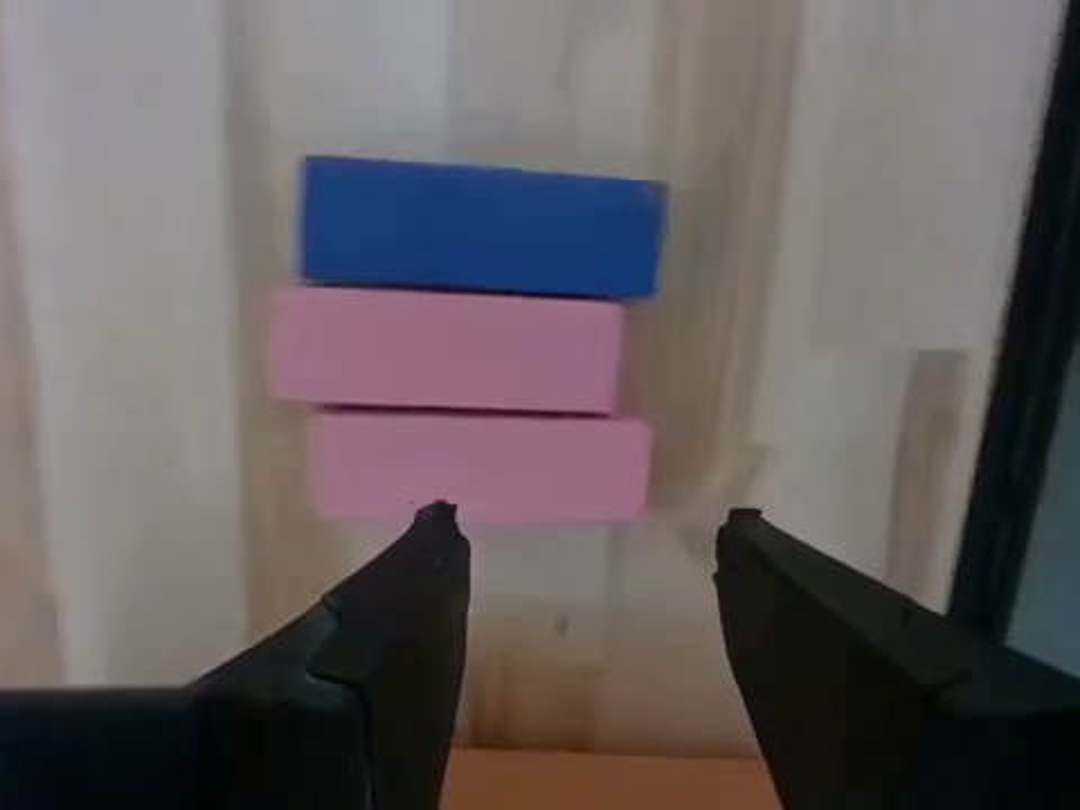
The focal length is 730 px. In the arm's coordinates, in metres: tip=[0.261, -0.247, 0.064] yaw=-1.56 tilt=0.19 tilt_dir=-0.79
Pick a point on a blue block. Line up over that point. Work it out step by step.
Blue block: at (480, 230)
Spot straight below the gripper: (541, 448)
Gap right in the image ≈ -0.013 m
Gap up in the image ≈ 0.046 m
Image right, in the arm's axes = (cos(yaw), sin(yaw)) = (cos(-1.56), sin(-1.56)) = (0.011, -1.000)
Image up, in the arm's axes = (-sin(yaw), cos(yaw)) = (1.000, 0.011)
Move = gap right × image right + gap up × image up = -0.013 × (0.011, -1.000) + 0.046 × (1.000, 0.011) = (0.046, 0.014) m
New position = tip + move = (0.261, -0.247) + (0.046, 0.014) = (0.307, -0.233) m
Distance to move = √(0.046² + 0.014²) = 0.048 m
Lined up to begin with (within 0.02 m)? 0.048 ≥ 0.02, so no
